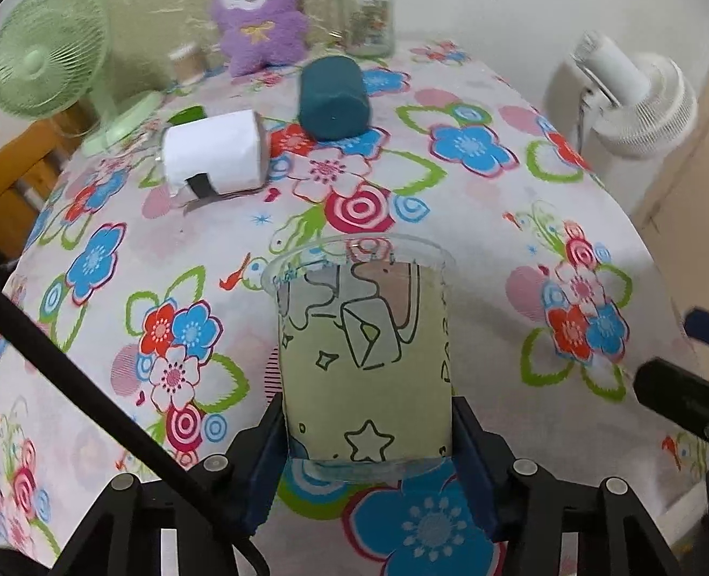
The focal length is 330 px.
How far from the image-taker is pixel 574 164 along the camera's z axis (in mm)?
256

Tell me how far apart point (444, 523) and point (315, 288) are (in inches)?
5.14

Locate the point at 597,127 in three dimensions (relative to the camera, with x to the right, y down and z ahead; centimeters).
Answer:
(50.1, -35.3, 49.5)

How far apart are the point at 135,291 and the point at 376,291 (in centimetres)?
22.0

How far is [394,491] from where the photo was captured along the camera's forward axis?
0.140 meters

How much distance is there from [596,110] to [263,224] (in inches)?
27.07

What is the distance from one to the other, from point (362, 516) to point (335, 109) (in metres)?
0.294

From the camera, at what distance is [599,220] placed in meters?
0.218

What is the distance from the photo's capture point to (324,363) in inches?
3.69

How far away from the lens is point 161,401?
0.572 ft

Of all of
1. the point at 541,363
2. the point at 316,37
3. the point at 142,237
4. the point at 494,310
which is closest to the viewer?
the point at 541,363

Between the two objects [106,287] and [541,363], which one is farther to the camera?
[106,287]

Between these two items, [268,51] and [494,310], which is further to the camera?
[268,51]

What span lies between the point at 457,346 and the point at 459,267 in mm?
54

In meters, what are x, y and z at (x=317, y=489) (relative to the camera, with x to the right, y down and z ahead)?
(-0.020, 0.101, 0.144)

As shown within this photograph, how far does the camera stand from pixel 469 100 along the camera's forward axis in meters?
0.321

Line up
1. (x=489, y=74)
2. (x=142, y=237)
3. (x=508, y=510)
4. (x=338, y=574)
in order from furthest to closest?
1. (x=489, y=74)
2. (x=142, y=237)
3. (x=338, y=574)
4. (x=508, y=510)

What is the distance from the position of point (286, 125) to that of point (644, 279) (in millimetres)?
361

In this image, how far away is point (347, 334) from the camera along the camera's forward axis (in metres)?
0.094

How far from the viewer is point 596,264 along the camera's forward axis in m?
0.196

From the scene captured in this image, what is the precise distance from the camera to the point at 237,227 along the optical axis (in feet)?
0.789

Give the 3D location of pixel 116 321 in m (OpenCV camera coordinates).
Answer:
(-0.187, 0.022, 0.210)

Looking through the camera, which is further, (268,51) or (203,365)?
(268,51)
